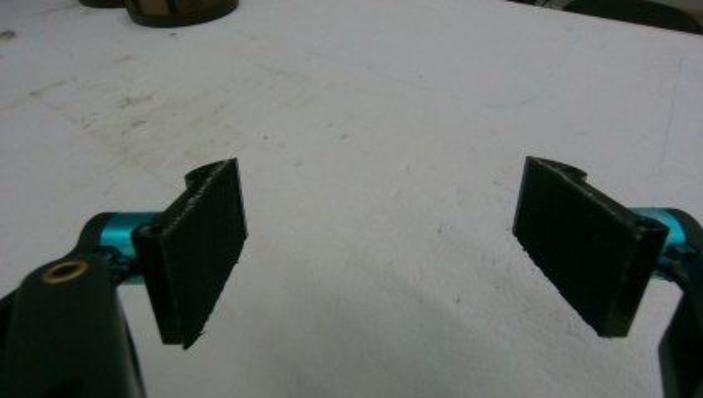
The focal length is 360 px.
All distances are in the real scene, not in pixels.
- What is the Euclidean distance between the spot at pixel <370, 123> and the spot at pixel <620, 73>?
- About 18.6 cm.
- What is the Euclidean distance between the spot at pixel <330, 50> and the spot at pixel <584, 181>?
- About 23.7 cm.
- What is the Euclidean distance between the spot at pixel <521, 219> and the spot at pixel <549, 72>?
- About 19.9 cm.
- Camera-to-spot at pixel <584, 181> range?
- About 8.7 cm.
- Tell me the distance from the camera to the spot at pixel <330, 50>.
- About 28.2 cm.
- Camera distance of the spot at pixel <267, 141>?
- About 20.1 cm.
